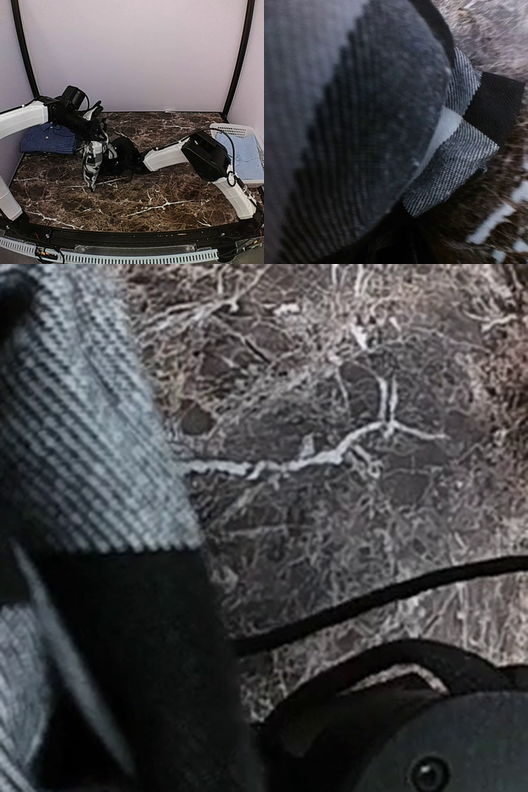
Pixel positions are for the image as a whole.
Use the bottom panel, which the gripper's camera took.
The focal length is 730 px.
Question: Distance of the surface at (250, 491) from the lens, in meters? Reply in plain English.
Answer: The surface at (250, 491) has a depth from the camera of 0.31 meters.

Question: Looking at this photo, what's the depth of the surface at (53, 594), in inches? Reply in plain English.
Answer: In camera coordinates, the surface at (53, 594) has a depth of 3 inches.

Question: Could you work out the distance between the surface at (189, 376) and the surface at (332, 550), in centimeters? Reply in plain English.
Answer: Measured in 3D, the distance from the surface at (189, 376) to the surface at (332, 550) is 10 centimeters.

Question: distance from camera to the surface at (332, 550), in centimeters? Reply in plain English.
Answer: From where the picture was taken, the surface at (332, 550) is about 34 centimeters away.

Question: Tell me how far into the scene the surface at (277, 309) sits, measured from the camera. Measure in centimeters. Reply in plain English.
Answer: The estimated depth of the surface at (277, 309) from the camera is 34 centimeters.

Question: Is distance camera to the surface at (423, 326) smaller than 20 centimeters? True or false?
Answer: False

